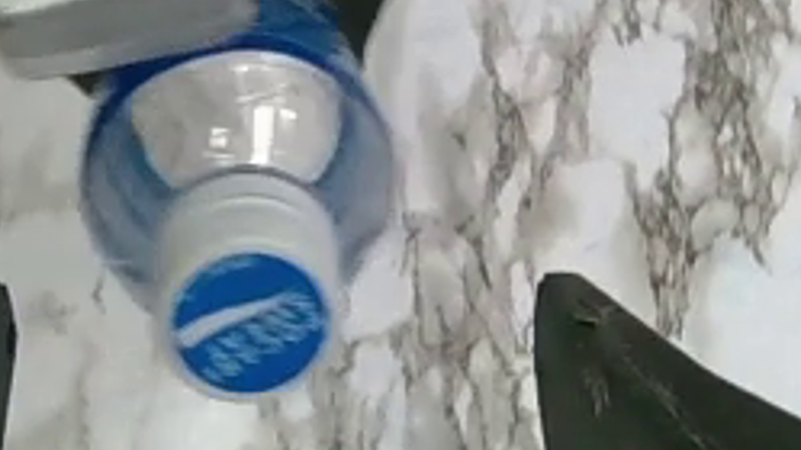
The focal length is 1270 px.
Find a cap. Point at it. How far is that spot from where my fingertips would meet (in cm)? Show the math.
Where the fingertips would meet: pixel (268, 308), depth: about 14.9 cm
Cap: pixel (252, 249), depth: about 18.8 cm
Ahead = object depth - fingertip depth = 18.8 - 14.9 = 3.9 cm
Right of the fingertips: about -0.4 cm
Down from the fingertips: about -0.4 cm
Total distance = sqrt(ahead^2 + right^2 + down^2) = sqrt(3.9^2 + (-0.4)^2 + (-0.4)^2) = 3.9 cm
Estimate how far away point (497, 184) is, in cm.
49.4
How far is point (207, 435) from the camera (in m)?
0.459
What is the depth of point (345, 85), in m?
0.237
